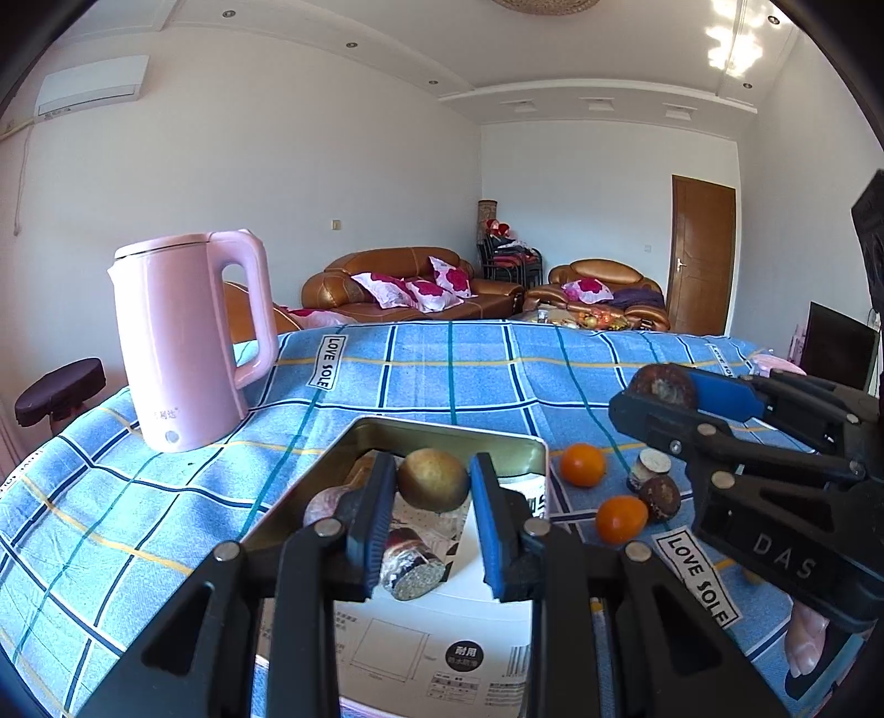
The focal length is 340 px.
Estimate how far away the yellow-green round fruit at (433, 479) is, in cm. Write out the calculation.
Physical size ≈ 2.2 cm
Edge pixels: (426, 509), (440, 450)
Size in pixels = √((440 − 426)² + (509 − 450)²) = 61 px
Distance = focal length × physical size ÷ size in pixels = 340 × 2.2 ÷ 61 = 12.3 cm
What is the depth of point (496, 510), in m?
0.084
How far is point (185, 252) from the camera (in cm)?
24.1
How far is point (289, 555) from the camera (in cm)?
6.3
